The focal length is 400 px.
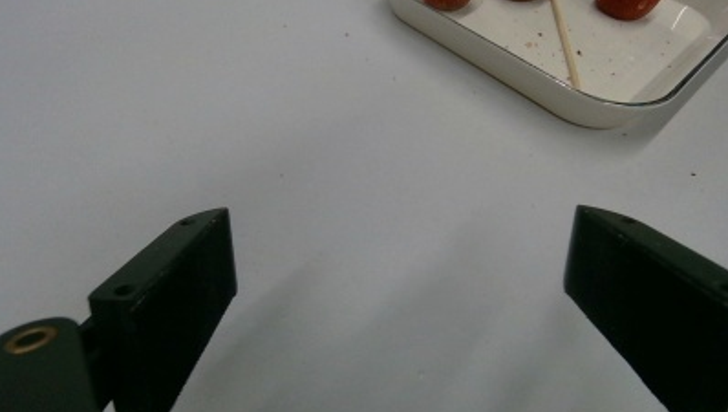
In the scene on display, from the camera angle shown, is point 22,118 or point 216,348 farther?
point 22,118

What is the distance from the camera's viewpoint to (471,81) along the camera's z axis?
0.597ft

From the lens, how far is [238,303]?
0.391ft

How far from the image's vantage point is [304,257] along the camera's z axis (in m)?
0.129

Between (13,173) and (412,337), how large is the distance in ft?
0.505

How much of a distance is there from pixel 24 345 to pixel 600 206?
0.536ft

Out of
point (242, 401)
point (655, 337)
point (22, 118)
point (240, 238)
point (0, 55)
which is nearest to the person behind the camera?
point (655, 337)

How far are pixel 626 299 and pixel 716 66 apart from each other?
0.637ft

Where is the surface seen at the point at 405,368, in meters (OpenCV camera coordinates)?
(0.011, 0.045, 0.111)

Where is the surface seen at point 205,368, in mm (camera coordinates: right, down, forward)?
(-44, 45, 108)

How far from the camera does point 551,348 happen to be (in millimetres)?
116

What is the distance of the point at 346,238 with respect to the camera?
13.3 centimetres

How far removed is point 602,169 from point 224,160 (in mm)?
147

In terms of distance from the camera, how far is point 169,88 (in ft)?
0.562

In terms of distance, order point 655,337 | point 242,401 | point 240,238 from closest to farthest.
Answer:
point 655,337
point 242,401
point 240,238

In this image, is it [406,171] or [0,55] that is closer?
[406,171]

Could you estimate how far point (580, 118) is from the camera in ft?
0.531

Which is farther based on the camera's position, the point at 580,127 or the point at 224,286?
the point at 580,127

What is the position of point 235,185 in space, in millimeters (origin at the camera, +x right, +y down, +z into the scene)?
(-47, -7, 144)

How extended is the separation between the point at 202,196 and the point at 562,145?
142 mm

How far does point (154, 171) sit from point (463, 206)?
0.114 metres

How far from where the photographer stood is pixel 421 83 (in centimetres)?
18.0

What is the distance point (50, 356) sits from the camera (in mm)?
52
